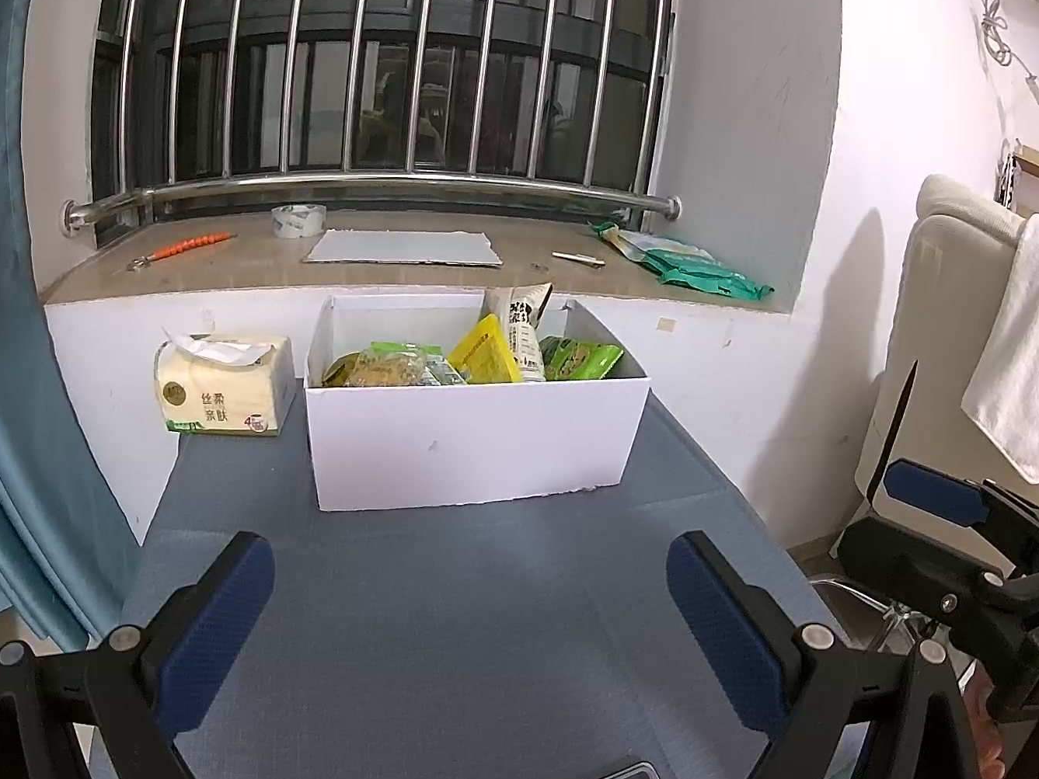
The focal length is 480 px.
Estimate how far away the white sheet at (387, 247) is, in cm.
72.8
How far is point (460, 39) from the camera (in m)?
0.781
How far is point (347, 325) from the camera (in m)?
0.506
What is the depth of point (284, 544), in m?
0.341
